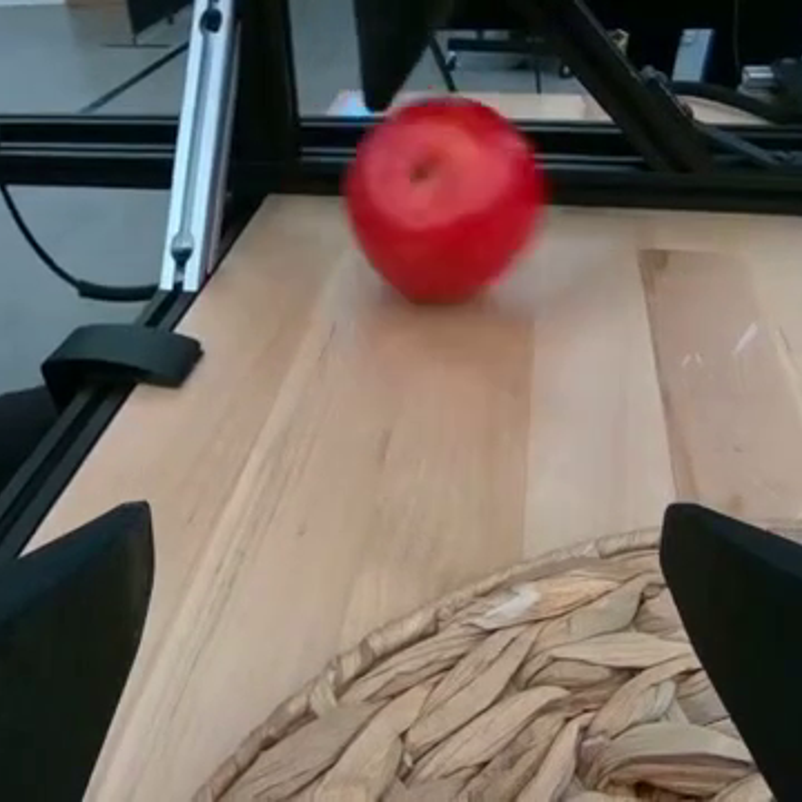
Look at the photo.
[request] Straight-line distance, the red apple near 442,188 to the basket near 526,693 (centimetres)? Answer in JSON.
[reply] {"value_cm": 18.5}
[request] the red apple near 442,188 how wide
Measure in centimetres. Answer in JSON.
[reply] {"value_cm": 7.7}
